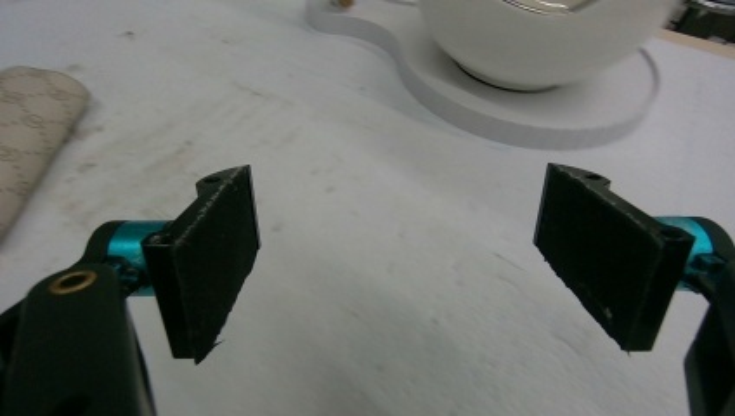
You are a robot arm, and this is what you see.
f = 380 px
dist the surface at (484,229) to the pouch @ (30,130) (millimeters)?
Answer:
Approximately 223 mm
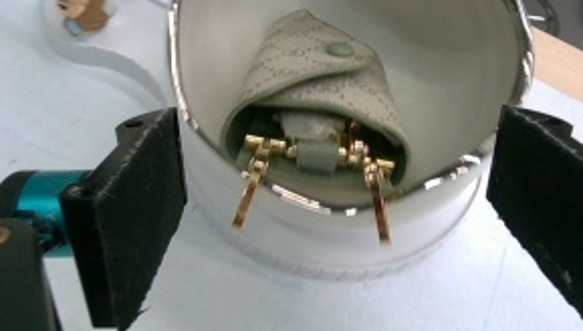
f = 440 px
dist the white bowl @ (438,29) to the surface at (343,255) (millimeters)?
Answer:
Approximately 103 mm
